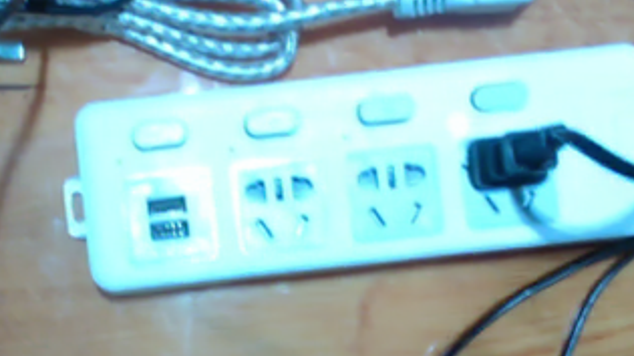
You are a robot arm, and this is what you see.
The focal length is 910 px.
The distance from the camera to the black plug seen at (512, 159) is 31.4 cm.
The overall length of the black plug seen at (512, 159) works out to 3.3 cm.
